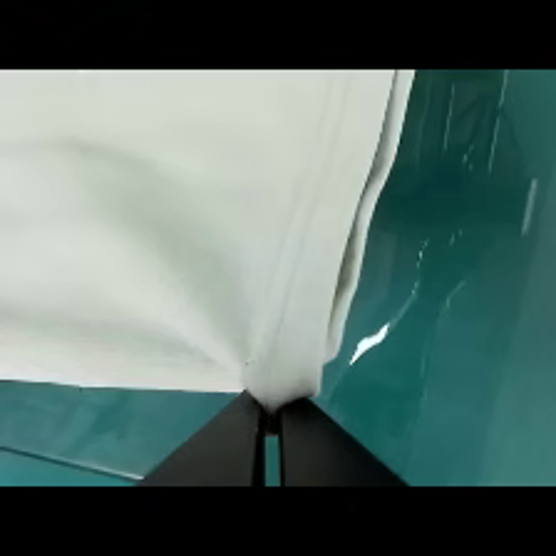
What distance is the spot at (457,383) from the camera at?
10.7 inches.
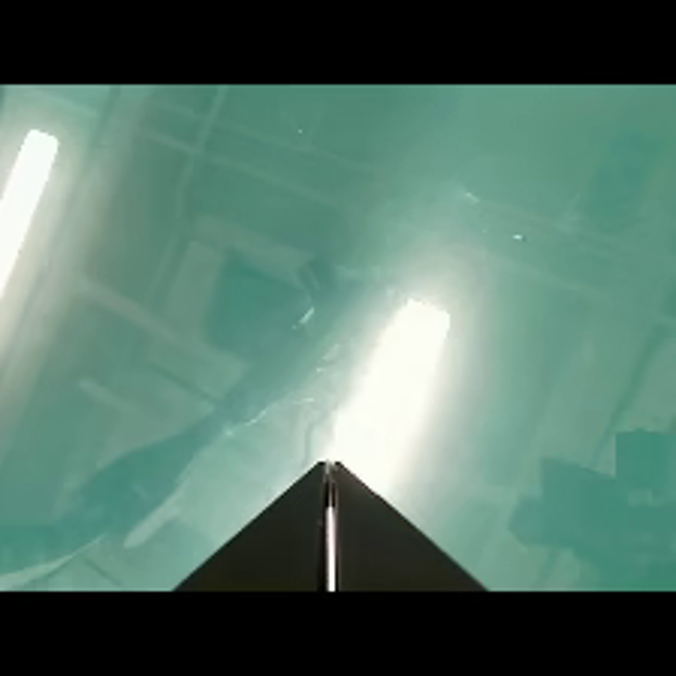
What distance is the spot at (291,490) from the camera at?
5.8 inches.
